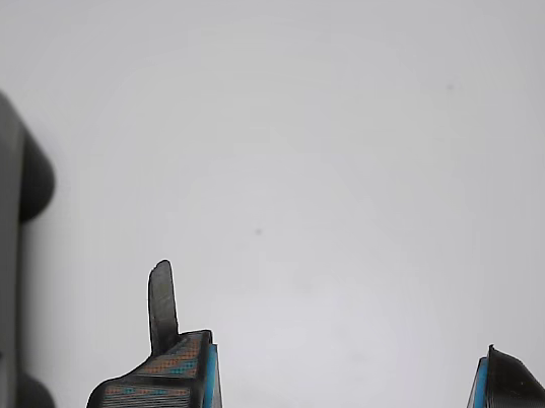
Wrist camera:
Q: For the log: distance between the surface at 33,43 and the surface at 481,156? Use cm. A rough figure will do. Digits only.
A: 25
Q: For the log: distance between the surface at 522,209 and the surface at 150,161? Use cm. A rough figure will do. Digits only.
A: 18
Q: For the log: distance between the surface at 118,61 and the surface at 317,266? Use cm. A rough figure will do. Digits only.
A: 16
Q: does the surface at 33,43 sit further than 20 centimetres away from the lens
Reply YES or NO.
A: YES
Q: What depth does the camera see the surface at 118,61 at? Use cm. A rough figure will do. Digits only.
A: 36
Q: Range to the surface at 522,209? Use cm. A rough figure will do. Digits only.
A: 30
